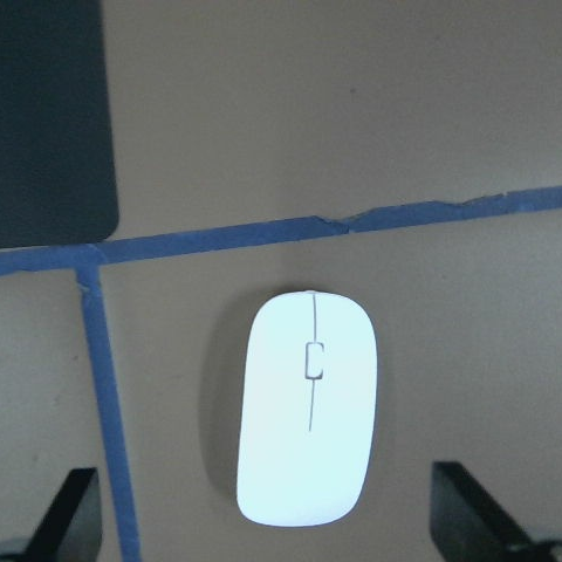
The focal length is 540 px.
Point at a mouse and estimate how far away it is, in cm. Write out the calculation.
Pixel: (310, 360)
Endpoints: (298, 525), (318, 292)
Size in the image = sqrt((318 - 298)^2 + (525 - 292)^2) = 234 px
Real size ≈ 10.7 cm
Distance from the camera = focal length * real size / size in the image = 540 * 10.7 / 234 = 24.7 cm
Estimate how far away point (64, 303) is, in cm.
23.5
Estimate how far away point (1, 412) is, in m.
0.243
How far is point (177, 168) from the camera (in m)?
0.226
